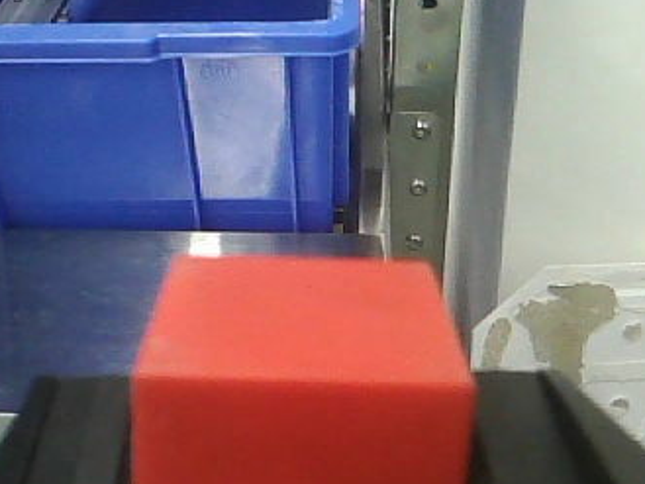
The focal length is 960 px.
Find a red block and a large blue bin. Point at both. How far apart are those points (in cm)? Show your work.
Red block: pixel (306, 390), depth ≈ 8.8 cm
Large blue bin: pixel (185, 106), depth ≈ 57.5 cm
Difference across the image ≈ 9.1 cm
Depth difference = 57.5 - 8.8 = 48.7 cm
Straight-line distance = √(difference across the image² + depth difference²) = √(9.1² + 48.7²) = 49.5 cm
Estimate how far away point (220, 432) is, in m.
0.090
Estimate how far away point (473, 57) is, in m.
0.855
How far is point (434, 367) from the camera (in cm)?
9.1
